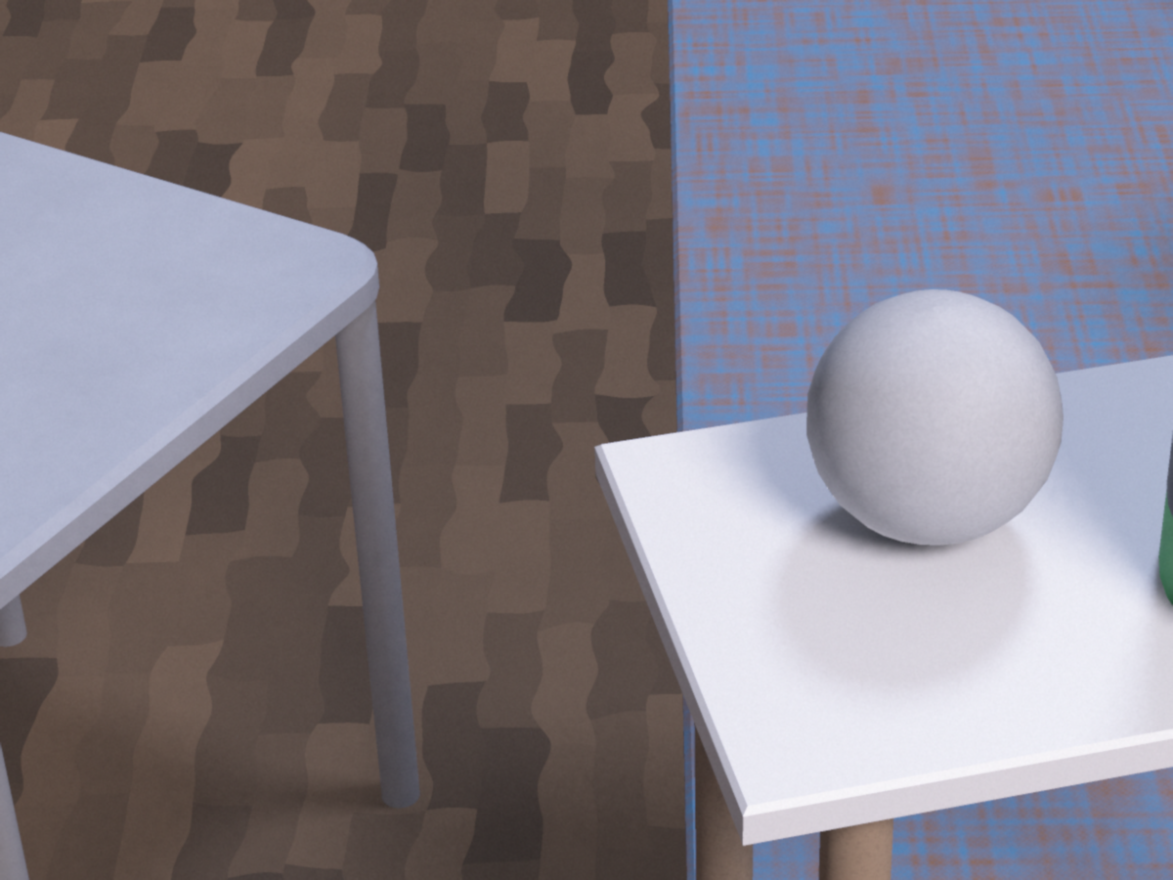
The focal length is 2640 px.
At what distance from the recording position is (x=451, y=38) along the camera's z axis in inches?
116.34

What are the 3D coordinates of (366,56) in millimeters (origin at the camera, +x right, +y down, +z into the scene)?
(-244, -425, 2926)

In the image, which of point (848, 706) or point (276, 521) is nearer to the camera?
point (848, 706)

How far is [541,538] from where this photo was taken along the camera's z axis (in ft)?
7.201

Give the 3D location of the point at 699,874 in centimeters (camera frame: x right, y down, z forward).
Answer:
(2.3, 8.7, 52.9)

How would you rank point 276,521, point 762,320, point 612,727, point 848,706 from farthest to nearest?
1. point 276,521
2. point 612,727
3. point 762,320
4. point 848,706

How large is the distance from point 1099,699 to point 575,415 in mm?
1928

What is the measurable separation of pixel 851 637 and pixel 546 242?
216.8 centimetres

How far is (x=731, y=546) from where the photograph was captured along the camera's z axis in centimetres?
45.1

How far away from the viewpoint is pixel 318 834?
1.913 m

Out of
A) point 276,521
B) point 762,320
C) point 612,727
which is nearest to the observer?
point 762,320

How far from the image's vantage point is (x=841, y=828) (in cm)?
41.3

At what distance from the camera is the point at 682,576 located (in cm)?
44.5

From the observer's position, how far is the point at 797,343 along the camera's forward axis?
939 millimetres

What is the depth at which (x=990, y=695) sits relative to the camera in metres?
0.418

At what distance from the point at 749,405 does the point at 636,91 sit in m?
1.964

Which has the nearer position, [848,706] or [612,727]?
[848,706]

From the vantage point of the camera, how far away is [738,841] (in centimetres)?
52.1

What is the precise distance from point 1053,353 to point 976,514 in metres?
0.511

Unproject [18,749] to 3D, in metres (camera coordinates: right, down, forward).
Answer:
(-0.430, 0.234, 1.999)

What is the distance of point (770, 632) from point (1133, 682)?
0.192 feet

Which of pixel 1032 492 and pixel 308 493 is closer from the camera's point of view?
pixel 1032 492

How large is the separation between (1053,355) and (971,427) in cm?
51.7
